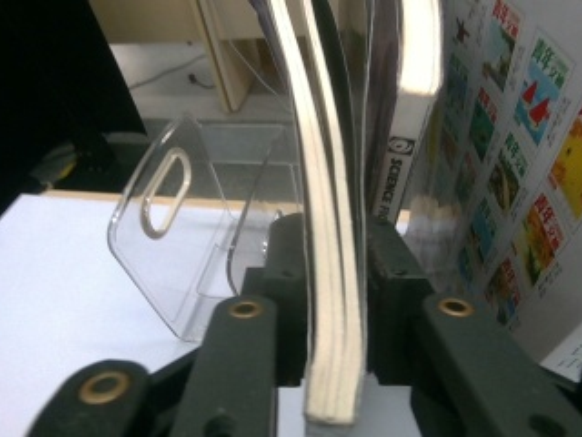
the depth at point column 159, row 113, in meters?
1.871 m
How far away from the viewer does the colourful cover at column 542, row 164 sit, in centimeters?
12.8 cm
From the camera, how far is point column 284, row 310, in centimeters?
7.6 cm
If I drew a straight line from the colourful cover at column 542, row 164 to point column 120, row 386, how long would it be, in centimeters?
13.5 cm
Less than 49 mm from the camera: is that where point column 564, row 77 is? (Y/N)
N
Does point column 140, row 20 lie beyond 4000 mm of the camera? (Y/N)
N
